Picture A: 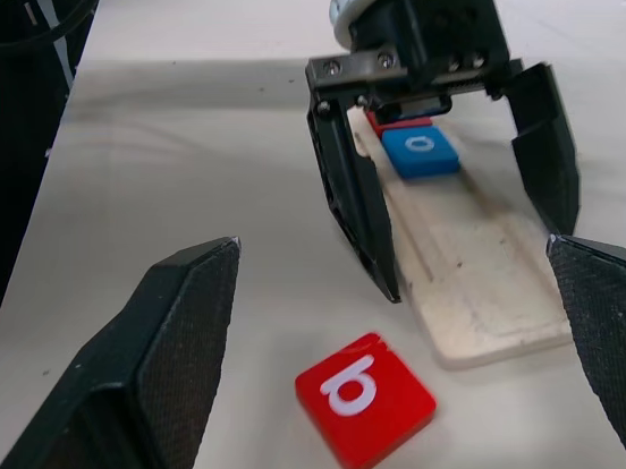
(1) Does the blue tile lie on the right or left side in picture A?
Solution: Right.
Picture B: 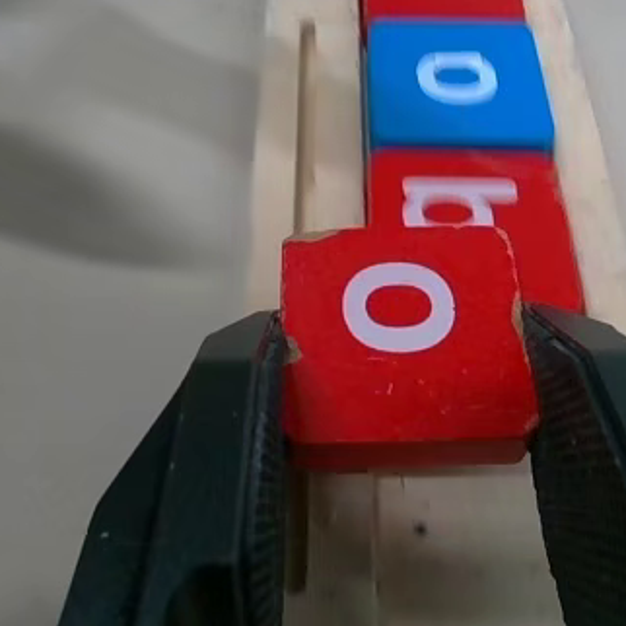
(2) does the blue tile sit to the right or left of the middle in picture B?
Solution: Right.
